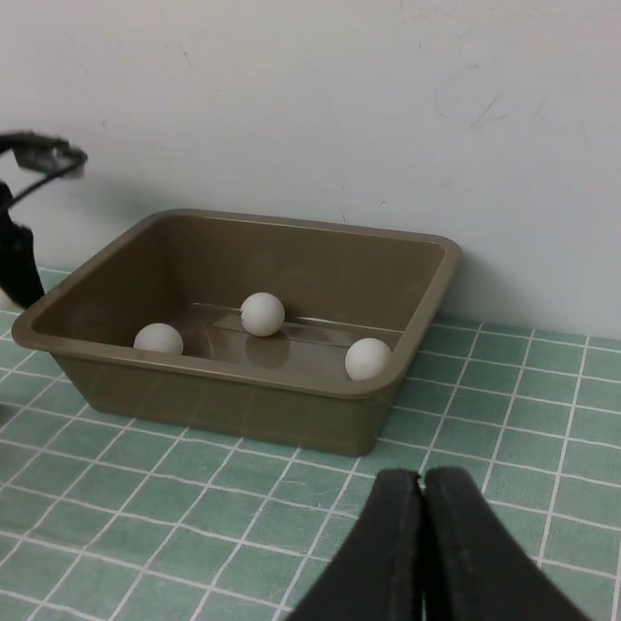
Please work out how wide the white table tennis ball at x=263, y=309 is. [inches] 1.5 in
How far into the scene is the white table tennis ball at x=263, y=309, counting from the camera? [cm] 71.1 cm
